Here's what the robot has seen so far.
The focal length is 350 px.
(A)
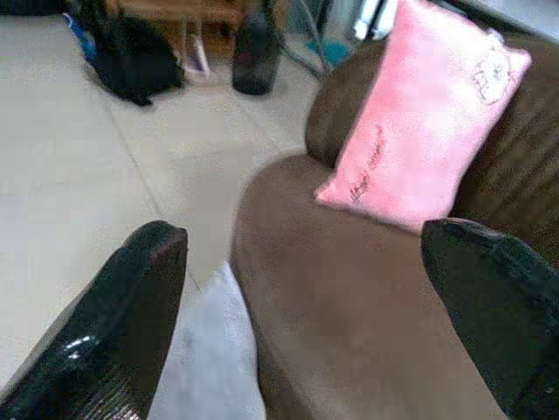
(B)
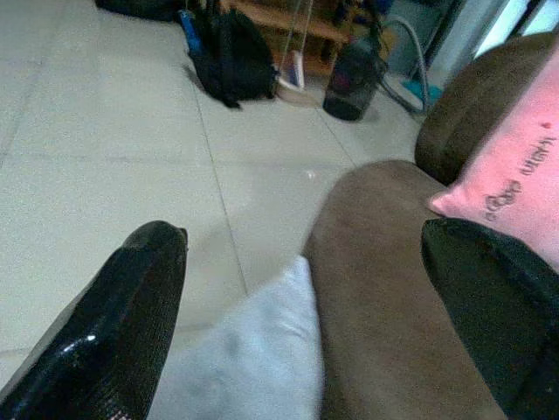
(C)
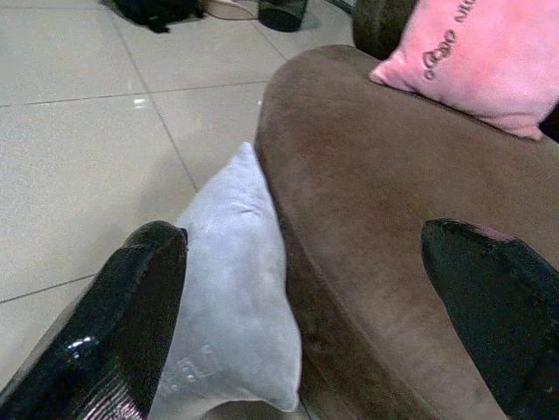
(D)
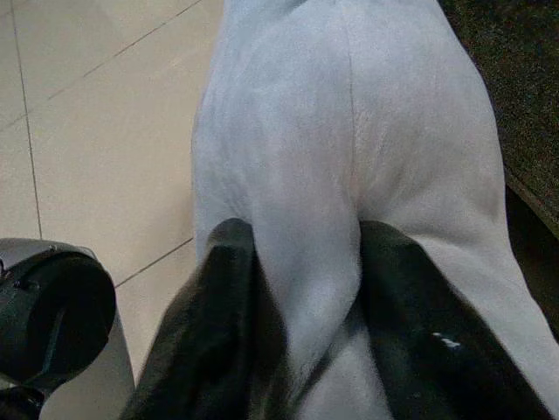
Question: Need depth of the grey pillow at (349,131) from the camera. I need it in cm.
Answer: 8.3 cm

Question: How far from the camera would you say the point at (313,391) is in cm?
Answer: 7.4 cm

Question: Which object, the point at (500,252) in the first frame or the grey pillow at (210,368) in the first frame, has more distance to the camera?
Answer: the grey pillow at (210,368) in the first frame

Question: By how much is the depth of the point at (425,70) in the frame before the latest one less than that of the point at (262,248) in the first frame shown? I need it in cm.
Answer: 14.4 cm

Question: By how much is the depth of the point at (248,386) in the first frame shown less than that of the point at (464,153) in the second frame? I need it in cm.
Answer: 11.0 cm

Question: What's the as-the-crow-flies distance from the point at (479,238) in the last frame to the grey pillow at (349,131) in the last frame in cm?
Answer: 5.4 cm

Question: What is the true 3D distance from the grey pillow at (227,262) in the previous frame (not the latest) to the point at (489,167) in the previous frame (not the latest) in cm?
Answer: 33.7 cm

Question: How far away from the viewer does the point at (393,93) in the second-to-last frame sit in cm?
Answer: 49.6 cm

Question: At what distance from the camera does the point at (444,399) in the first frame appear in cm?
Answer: 49.0 cm

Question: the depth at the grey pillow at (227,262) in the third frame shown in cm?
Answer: 32.5 cm

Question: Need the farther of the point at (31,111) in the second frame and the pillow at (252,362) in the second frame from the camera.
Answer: the point at (31,111) in the second frame

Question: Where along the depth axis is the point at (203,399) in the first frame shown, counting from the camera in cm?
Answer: 47.0 cm

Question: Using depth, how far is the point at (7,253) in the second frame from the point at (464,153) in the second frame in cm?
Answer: 91.9 cm

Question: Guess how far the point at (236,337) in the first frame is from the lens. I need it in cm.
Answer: 52.2 cm

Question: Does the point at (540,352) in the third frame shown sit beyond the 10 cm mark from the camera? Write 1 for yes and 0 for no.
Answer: 0

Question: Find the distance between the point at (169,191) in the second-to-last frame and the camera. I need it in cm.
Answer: 82.2 cm

